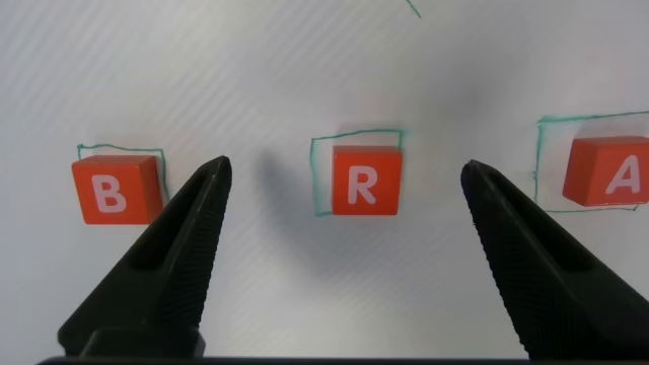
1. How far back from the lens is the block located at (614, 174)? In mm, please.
144 mm.
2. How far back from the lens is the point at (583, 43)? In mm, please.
141 mm.
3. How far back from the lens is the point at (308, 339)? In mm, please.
188 mm.
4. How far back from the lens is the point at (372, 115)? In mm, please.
149 mm.
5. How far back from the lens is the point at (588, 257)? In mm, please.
78 mm.
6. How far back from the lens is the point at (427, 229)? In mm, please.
168 mm.
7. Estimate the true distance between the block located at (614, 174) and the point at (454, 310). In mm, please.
102 mm.
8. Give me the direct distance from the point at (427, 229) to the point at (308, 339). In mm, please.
92 mm.
